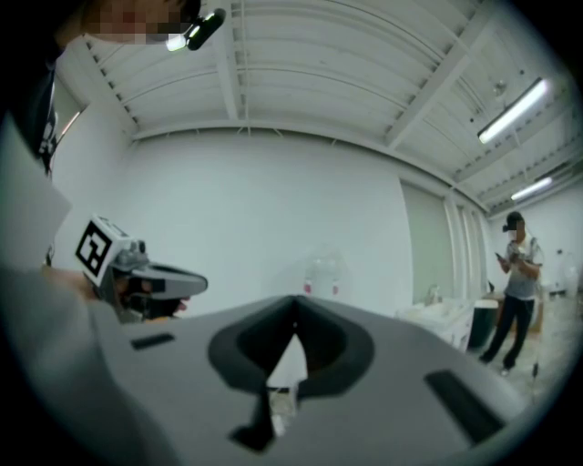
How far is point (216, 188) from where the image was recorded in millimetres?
1174

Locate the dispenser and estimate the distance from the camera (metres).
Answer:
(323, 273), 0.859 metres

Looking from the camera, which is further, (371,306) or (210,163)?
(210,163)

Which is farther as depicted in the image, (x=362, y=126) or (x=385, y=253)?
(x=362, y=126)

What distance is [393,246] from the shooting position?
1229mm

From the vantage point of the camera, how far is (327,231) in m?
1.19

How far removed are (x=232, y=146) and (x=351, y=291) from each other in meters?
1.91

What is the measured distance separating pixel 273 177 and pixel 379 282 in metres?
1.44

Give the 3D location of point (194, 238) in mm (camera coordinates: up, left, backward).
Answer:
(-89, 871, -1032)

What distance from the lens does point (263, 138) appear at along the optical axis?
140.3 cm

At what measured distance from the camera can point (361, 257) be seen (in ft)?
3.81

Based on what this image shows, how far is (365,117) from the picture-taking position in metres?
1.22

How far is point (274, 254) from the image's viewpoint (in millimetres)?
1084

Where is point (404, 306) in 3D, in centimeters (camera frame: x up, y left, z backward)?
(-81.2, -115.4, -107.6)

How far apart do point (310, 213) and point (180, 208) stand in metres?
1.24

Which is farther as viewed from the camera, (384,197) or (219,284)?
(384,197)

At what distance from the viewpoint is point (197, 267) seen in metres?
0.98

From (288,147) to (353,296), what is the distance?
1.64m
